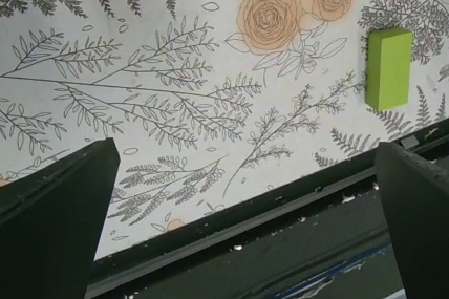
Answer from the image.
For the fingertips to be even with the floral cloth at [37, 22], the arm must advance 7.6 cm.
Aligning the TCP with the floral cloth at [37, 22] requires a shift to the left.
